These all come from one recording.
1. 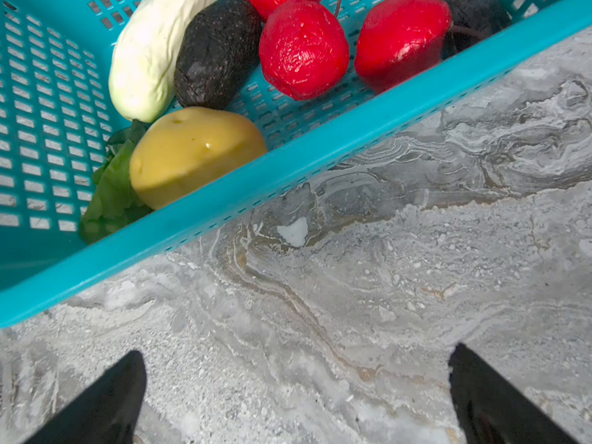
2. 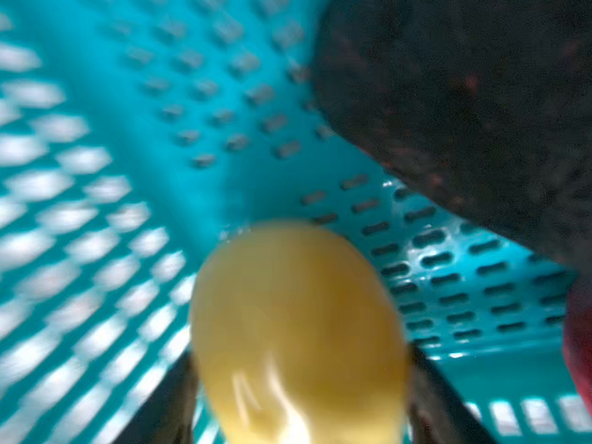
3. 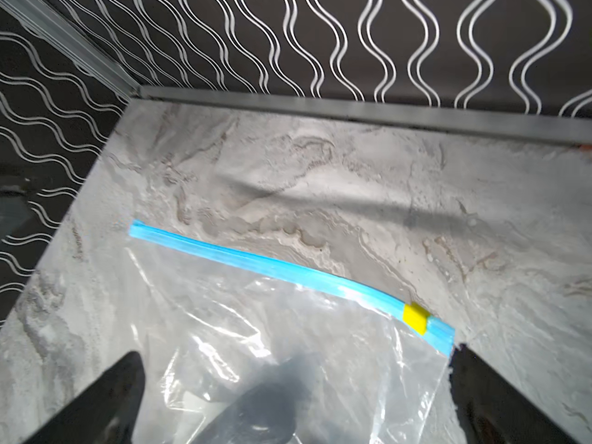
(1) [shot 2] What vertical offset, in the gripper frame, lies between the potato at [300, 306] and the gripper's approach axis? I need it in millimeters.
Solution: up by 29 mm
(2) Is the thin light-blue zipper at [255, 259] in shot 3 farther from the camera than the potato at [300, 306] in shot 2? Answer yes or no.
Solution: yes
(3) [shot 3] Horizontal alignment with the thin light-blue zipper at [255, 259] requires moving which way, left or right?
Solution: left
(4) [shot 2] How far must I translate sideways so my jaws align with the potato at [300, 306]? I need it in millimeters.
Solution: right by 1 mm
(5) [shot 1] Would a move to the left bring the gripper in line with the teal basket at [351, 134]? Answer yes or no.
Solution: no
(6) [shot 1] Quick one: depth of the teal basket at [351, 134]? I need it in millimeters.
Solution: 110 mm
